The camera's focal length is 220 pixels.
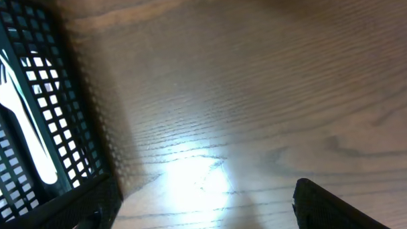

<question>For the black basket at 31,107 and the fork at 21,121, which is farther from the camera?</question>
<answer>fork</answer>
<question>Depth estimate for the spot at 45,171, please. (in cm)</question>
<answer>28.2</answer>
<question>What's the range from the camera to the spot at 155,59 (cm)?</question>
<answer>24.6</answer>
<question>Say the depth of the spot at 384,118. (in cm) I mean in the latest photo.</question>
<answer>24.2</answer>
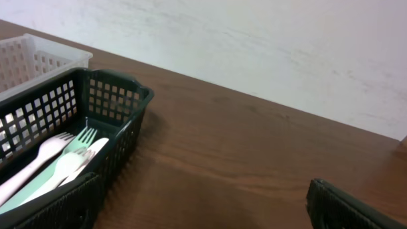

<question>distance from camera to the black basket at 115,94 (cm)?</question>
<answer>33.4</answer>
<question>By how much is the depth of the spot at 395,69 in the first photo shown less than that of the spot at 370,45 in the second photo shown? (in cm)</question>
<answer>27.5</answer>
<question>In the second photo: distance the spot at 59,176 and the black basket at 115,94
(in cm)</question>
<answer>13.7</answer>
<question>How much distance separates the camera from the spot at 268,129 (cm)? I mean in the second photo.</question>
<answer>49.0</answer>
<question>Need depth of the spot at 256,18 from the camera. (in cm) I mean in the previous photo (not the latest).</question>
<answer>22.7</answer>
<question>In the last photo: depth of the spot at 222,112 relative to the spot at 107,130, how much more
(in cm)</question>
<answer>14.9</answer>
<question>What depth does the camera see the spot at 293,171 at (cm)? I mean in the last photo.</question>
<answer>38.9</answer>
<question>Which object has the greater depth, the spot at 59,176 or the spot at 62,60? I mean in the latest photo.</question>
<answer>spot at 62,60</answer>
